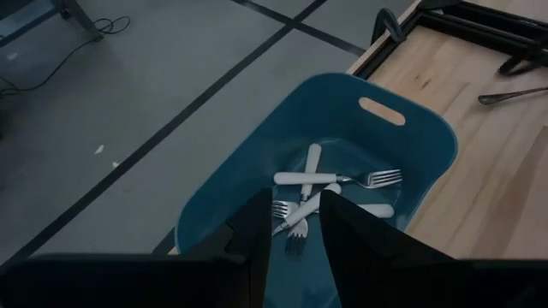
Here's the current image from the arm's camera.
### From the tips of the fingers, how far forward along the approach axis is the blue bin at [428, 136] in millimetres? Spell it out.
Two hundred four millimetres

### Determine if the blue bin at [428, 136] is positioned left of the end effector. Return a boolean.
False

